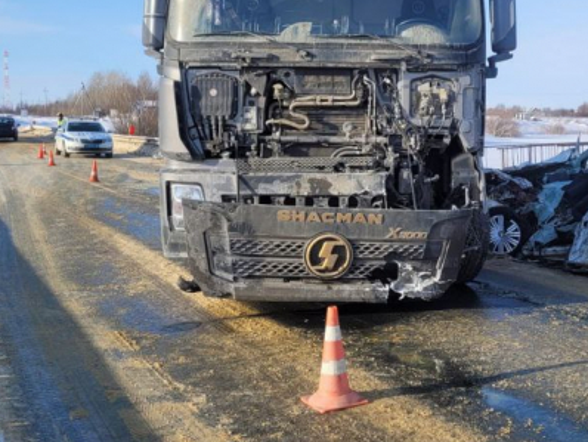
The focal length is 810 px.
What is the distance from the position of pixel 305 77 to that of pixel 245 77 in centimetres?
50

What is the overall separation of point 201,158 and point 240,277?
106 cm

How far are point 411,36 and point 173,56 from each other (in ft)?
6.77

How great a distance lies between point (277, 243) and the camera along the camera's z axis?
6253mm

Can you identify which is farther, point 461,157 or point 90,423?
point 461,157

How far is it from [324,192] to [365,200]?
0.34m

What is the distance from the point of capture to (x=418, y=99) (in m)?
6.71

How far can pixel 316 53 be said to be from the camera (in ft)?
22.5

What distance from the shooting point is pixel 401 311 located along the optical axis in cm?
754

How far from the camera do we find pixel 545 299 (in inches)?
307

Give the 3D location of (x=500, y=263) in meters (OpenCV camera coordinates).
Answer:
(2.59, 0.54, 9.98)

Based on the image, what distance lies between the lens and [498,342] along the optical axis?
6.32 meters

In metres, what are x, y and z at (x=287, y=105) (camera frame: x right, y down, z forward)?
(-0.05, -0.99, 6.88)

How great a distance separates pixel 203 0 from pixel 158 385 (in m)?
3.34

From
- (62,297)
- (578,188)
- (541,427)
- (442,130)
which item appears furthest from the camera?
(578,188)

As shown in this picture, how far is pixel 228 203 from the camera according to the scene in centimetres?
636

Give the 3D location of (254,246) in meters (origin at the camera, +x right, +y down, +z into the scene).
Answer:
(-0.29, 0.18, 6.30)

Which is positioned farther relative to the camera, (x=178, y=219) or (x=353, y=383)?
(x=178, y=219)

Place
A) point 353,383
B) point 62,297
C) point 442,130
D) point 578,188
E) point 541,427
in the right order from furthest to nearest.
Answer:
point 578,188 → point 62,297 → point 442,130 → point 353,383 → point 541,427

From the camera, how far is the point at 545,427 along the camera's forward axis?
4.55 meters

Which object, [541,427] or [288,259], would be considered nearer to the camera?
[541,427]

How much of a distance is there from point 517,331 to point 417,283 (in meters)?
1.02

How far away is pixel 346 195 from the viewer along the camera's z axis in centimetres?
644
